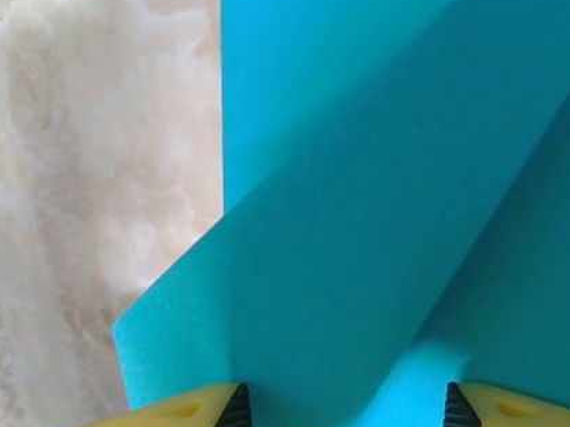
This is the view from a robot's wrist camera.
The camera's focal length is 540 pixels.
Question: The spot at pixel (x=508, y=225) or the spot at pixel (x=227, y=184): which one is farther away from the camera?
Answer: My answer is the spot at pixel (x=227, y=184).

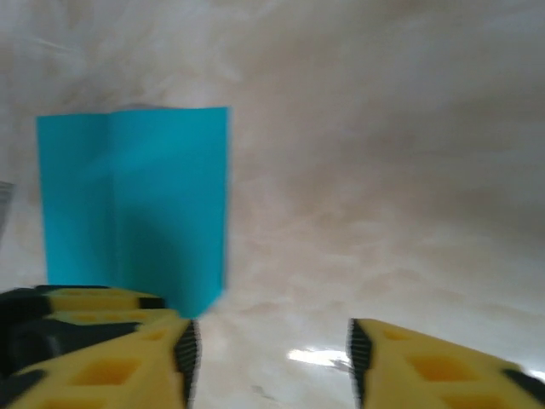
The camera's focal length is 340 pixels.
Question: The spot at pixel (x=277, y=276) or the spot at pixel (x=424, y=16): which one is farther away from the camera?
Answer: My answer is the spot at pixel (x=277, y=276).

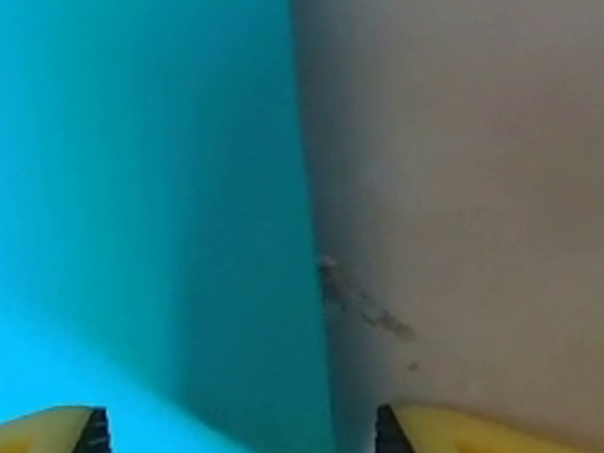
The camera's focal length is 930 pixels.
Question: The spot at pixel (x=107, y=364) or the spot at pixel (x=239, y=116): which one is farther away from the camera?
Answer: My answer is the spot at pixel (x=107, y=364).

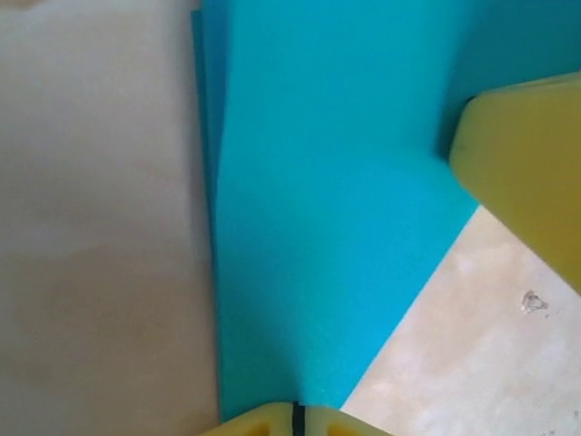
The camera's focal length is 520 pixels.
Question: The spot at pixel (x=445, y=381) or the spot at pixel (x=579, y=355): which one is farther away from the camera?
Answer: My answer is the spot at pixel (x=579, y=355).

